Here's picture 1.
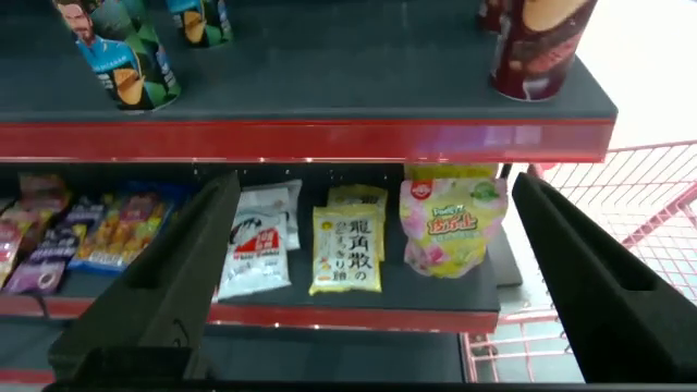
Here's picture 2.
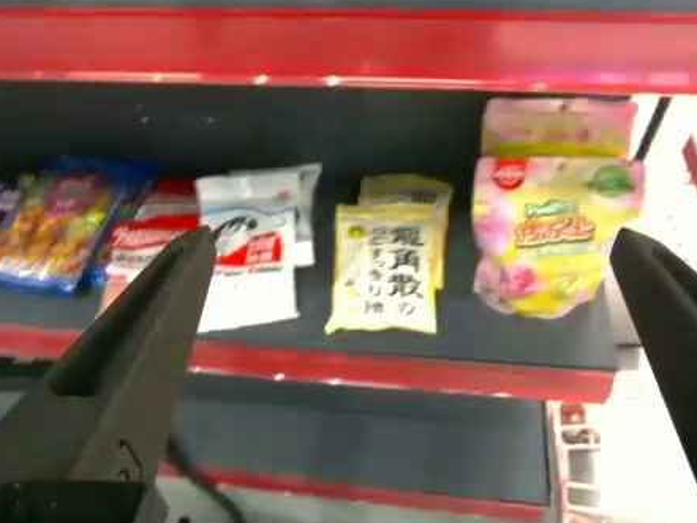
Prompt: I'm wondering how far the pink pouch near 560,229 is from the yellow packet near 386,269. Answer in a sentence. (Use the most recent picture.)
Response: The vector from the yellow packet near 386,269 to the pink pouch near 560,229 has a length of 21.8 cm.

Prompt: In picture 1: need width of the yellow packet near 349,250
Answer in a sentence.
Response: For the yellow packet near 349,250, the width is 12.2 cm.

